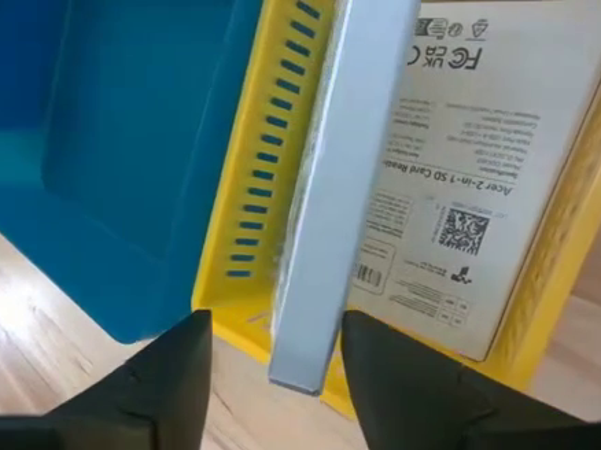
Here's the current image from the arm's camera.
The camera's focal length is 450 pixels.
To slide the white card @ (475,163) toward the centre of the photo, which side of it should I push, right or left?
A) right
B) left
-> A
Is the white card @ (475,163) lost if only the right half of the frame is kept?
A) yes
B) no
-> B
